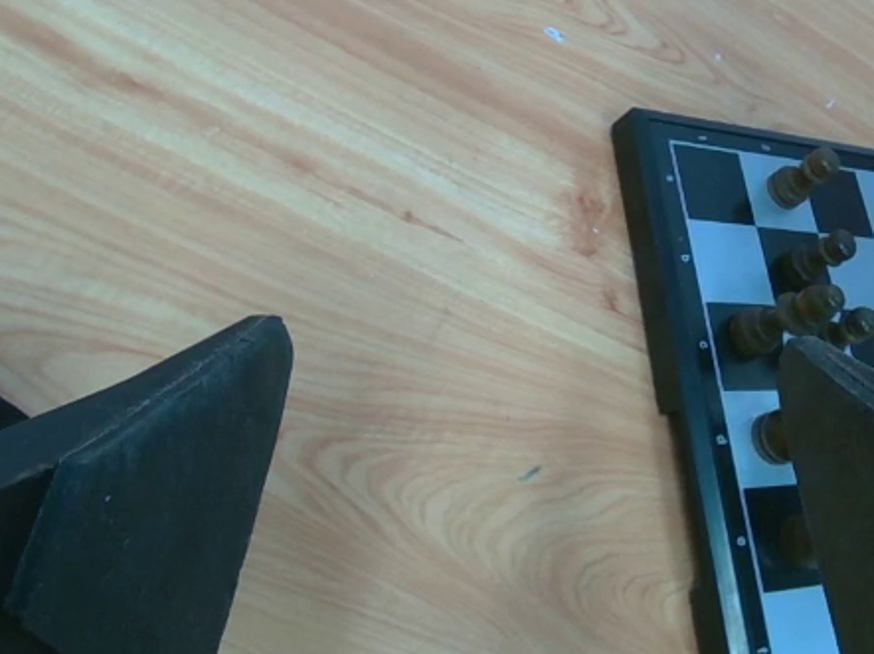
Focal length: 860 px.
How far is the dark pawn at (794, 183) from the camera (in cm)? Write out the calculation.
True size ≈ 2.9 cm
Edges: (771, 197), (837, 160)
Size in pixels = √((837 − 771)² + (197 − 160)²) = 76 px
Depth = focal length × true size / size in pixels = 860 × 2.9 / 76 = 32.8 cm
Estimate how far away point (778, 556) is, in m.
0.27
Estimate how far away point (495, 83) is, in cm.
31.5
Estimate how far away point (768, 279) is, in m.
0.31
